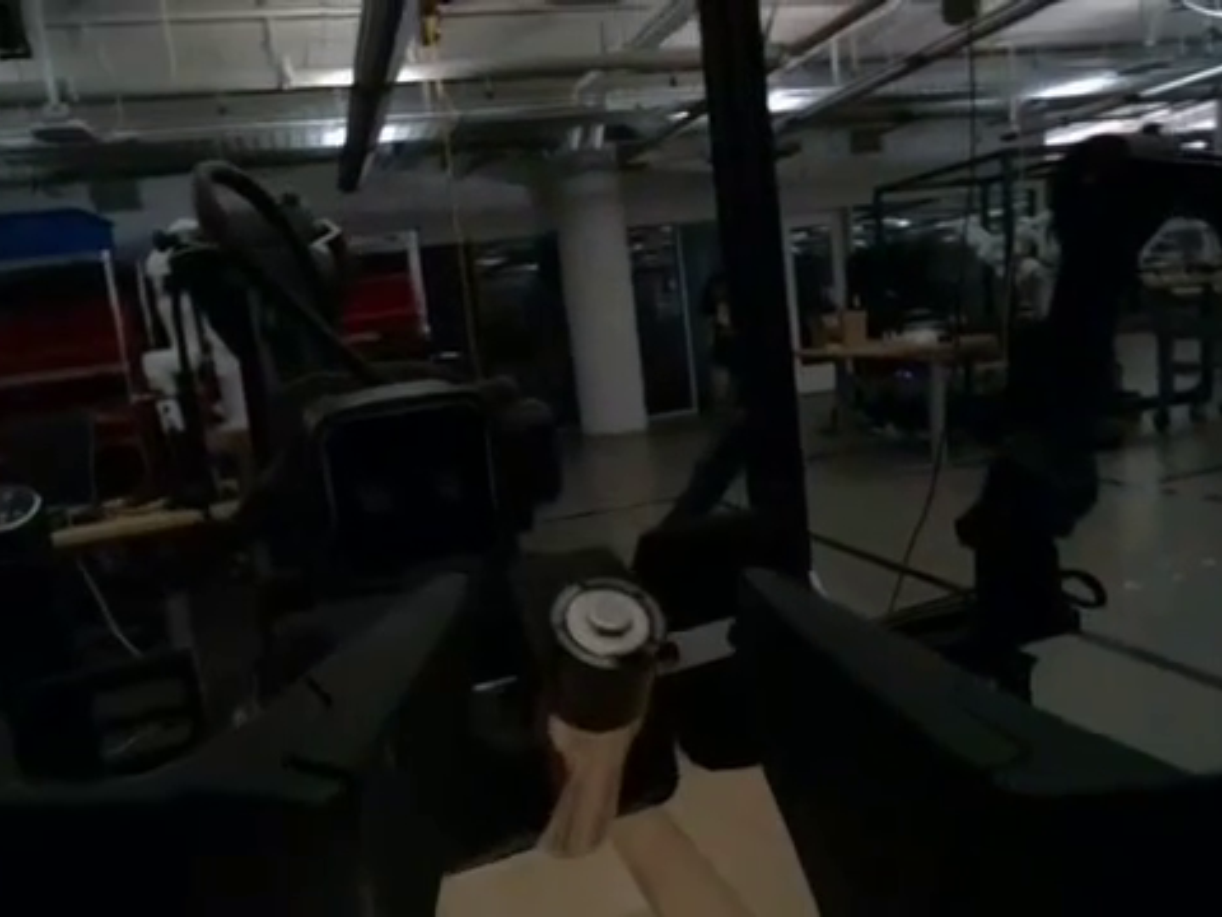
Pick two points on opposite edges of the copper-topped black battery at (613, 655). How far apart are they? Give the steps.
Real size ≈ 1.1 cm
Opposite edges: (553, 652), (655, 658)
Size in pixels = √((655 - 553)² + (658 - 652)²) = 102 px
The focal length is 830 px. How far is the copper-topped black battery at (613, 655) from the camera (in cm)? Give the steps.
Depth = focal length × real size / size in pixels = 830 × 1.1 / 102 = 9.0 cm
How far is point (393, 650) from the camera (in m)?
0.08
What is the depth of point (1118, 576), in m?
2.98
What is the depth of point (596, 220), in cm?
506.5
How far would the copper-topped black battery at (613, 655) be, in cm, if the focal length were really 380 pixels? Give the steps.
Depth = focal length × real size / size in pixels = 380 × 1.1 / 102 = 4.1 cm
